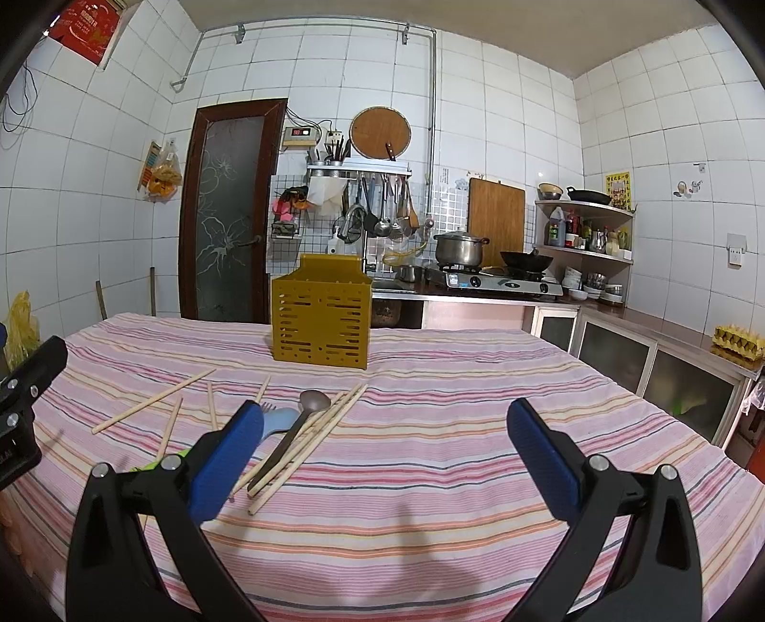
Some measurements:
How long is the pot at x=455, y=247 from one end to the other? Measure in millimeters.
~232 mm
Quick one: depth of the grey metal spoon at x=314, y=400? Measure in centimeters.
~31.2 cm
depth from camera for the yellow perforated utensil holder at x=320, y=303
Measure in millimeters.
~427 mm
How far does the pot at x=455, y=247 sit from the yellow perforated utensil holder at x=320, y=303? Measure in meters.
~1.092 m
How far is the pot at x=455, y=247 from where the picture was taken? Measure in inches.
~54.2 in
